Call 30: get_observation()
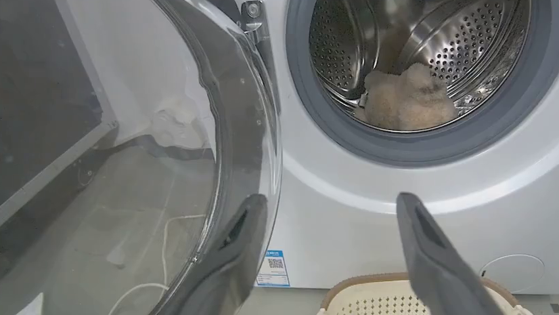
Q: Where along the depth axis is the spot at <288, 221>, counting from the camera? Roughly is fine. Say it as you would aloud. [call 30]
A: twenty-two inches
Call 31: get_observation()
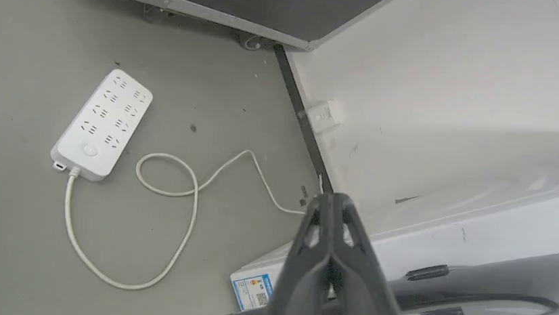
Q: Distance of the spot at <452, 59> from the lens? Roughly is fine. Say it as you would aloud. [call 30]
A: twenty-seven inches
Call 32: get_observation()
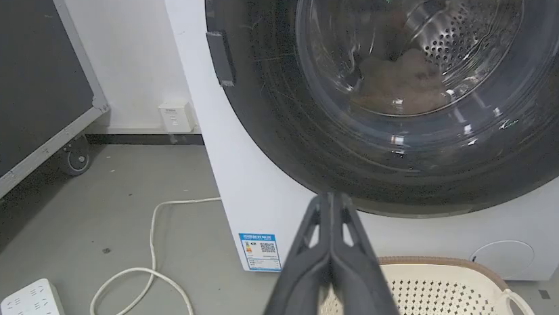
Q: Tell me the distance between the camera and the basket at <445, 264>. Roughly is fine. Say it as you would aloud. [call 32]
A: nineteen inches
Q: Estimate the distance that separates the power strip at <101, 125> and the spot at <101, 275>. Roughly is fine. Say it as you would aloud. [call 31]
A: eleven inches
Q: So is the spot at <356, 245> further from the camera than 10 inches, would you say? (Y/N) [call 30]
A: Y
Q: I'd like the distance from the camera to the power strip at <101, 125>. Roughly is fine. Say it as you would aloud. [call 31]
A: twenty-eight inches
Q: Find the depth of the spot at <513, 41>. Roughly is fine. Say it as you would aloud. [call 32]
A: fifteen inches
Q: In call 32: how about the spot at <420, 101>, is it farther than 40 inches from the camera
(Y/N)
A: N
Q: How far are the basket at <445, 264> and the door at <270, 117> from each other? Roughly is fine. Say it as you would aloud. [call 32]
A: fourteen inches
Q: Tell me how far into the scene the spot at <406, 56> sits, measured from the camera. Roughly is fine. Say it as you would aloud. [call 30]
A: twenty-nine inches
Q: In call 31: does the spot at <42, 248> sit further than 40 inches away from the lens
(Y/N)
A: N
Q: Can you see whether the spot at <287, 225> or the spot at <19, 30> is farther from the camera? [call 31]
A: the spot at <287, 225>
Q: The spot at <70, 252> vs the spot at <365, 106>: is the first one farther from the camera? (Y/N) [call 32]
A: Y
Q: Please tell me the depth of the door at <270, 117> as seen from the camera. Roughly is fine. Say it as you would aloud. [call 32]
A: seventeen inches
